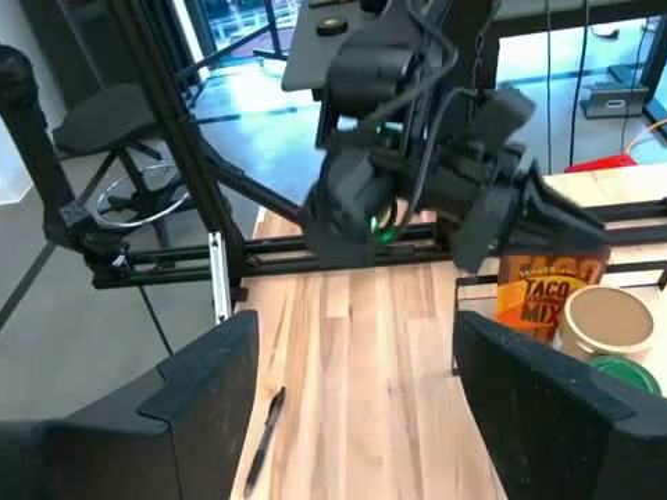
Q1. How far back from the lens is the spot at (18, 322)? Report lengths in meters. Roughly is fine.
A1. 1.85 m

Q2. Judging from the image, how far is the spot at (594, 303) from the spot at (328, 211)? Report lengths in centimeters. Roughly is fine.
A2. 21 cm

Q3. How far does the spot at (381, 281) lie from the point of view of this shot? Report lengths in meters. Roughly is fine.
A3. 0.72 m

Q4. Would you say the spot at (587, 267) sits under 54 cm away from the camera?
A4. yes

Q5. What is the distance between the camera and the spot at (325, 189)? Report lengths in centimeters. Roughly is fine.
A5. 32 cm

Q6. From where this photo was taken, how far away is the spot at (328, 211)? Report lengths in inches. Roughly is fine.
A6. 13 in

